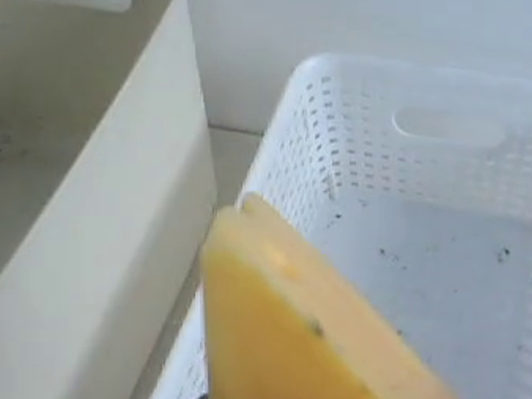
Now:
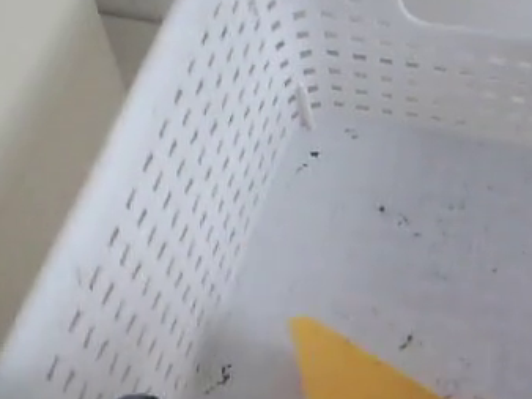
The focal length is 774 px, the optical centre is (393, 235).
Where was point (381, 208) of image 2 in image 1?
[381, 251]
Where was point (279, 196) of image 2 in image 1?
[314, 243]
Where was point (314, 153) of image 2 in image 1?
[337, 215]
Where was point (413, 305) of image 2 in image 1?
[401, 311]
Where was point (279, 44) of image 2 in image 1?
[318, 147]
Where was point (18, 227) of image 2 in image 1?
[162, 256]
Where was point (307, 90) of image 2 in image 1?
[334, 175]
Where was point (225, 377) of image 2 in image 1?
hidden
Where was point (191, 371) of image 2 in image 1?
hidden
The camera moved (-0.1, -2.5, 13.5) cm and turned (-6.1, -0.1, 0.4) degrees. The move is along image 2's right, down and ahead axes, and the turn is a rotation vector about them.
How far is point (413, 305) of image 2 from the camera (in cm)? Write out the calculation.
Same point in image 1: (401, 311)
Lens distortion: small
With the camera's turn undone = (401, 311) rotated by (6.1, 0.1, -0.4) degrees = (403, 228)
Shift in y = 228 - 305 = -77 px
Pixels from centre = 228 - 235 = -7 px
Depth = (focal length · move down - pixels from centre · move ahead) / shift = (774 · (-2.5) - (-7) · 13.5) / (-77) = (-1935 - (-94.5)) / (-77) = -1840.5 / (-77) = 23.9 cm
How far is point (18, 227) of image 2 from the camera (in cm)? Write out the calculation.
Same point in image 1: (162, 256)
Lens distortion: small
With the camera's turn undone = (162, 256) rotated by (6.1, 0.1, -0.4) degrees = (163, 175)
Shift in x = 163 - 18 = 145 px
Pixels from centre = 163 - 393 = -230 px
Depth = (focal length · move right - pixels from centre · move ahead) / shift = (774 · (-0.1) - (-230) · 13.5) / 145 = (-77.4 - (-3105)) / 145 = 3027.6 / 145 = 20.9 cm
